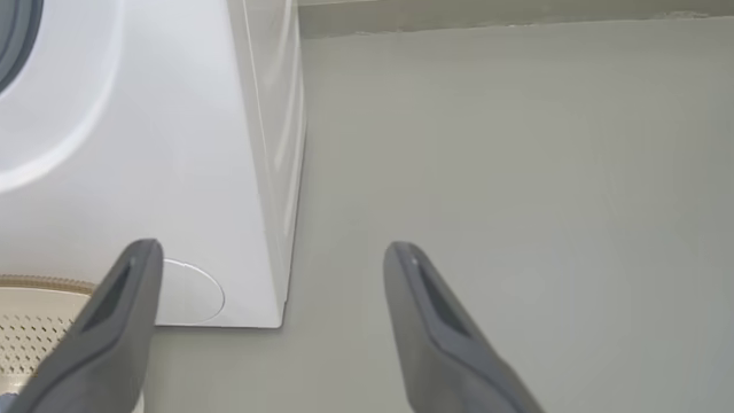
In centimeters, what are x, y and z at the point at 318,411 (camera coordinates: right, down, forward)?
(-4.7, 18.6, 53.2)

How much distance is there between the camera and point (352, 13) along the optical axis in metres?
1.043

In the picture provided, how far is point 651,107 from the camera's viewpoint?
34.00 inches

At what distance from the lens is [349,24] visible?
1.052m

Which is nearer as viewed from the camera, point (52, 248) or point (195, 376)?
point (52, 248)

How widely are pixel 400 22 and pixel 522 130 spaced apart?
0.352 m

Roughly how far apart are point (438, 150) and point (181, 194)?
0.437 metres

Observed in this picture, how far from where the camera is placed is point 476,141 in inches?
32.17

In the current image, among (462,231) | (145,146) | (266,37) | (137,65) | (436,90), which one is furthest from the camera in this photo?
(436,90)

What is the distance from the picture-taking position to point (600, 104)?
87.2 centimetres

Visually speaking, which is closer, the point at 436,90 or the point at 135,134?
the point at 135,134

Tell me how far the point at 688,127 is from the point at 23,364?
0.862 metres

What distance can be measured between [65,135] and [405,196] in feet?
1.418

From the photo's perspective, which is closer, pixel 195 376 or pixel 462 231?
pixel 195 376

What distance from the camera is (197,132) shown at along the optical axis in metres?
0.405

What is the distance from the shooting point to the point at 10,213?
1.501ft

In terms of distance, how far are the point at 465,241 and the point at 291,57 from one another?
28.9 centimetres

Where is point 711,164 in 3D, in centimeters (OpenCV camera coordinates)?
(41.0, -5.2, 77.3)

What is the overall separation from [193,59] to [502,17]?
81.5 centimetres

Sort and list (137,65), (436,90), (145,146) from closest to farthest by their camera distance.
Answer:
(137,65) < (145,146) < (436,90)

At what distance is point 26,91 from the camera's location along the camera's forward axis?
39.6 cm

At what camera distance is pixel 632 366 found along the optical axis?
571mm

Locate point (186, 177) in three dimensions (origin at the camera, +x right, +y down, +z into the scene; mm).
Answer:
(-143, -22, 434)
